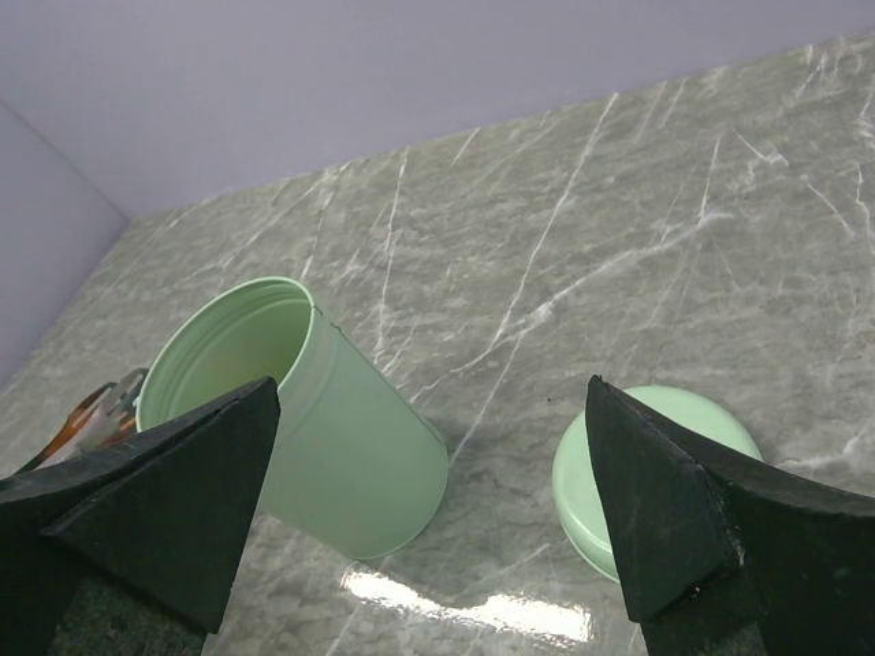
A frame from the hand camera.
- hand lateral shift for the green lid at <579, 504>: right 7.4 cm
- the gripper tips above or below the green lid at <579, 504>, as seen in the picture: above
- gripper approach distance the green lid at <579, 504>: 2.7 cm
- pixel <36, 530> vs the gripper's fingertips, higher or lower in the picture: lower
